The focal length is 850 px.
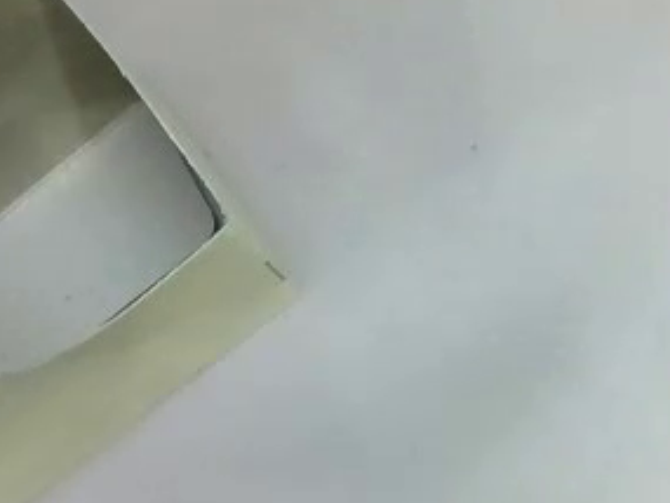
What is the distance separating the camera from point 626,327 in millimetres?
235

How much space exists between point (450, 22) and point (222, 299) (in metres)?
0.12

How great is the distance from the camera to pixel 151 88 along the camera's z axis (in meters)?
0.27

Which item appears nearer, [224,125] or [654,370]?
[654,370]

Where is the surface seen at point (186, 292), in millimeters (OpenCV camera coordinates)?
(-34, 9, 191)

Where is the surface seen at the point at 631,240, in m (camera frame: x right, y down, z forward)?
(0.087, -0.005, 0.240)

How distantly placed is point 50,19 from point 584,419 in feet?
0.59

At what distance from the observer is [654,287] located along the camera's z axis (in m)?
0.24

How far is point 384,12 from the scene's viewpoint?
26.7 cm

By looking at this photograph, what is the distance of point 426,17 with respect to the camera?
264 millimetres

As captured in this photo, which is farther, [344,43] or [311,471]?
[344,43]

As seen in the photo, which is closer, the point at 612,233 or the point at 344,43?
the point at 612,233

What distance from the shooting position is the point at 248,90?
0.875 ft

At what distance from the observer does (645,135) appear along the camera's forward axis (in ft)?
0.81

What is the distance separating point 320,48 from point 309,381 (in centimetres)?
10.5

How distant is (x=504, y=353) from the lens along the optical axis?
0.780 ft

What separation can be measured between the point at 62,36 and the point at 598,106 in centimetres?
15.6

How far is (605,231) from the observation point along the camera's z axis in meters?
0.24

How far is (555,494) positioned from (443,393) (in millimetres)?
43

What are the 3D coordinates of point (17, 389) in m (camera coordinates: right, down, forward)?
(-0.069, 0.028, 0.173)

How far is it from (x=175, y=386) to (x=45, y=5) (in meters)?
0.11
